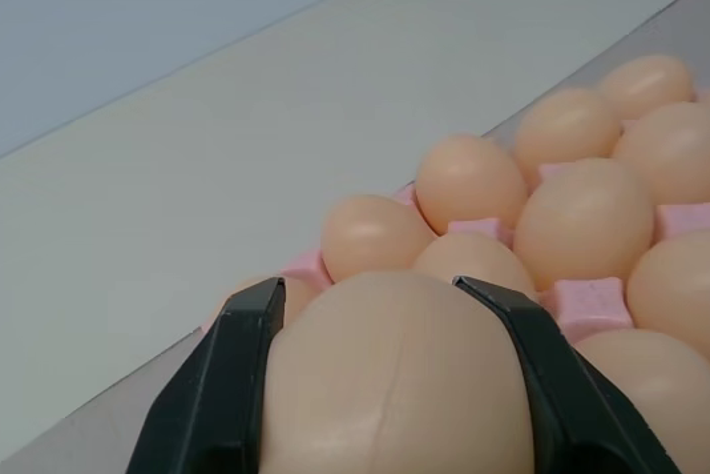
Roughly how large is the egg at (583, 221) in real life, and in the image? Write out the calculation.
Actual size ≈ 4.1 cm
Edges: (516, 231), (653, 212)
Size in the image = sqrt((653 - 516)^2 + (231 - 212)^2) = 138 px
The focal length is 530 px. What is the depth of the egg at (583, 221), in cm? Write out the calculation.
Distance from the camera = focal length * actual size / size in the image = 530 * 4.1 / 138 = 15.7 cm
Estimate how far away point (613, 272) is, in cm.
15.1
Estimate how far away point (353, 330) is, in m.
0.07
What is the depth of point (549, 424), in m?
0.06
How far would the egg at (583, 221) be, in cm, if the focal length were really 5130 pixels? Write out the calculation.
Distance from the camera = focal length * actual size / size in the image = 5130 * 4.1 / 138 = 152.4 cm
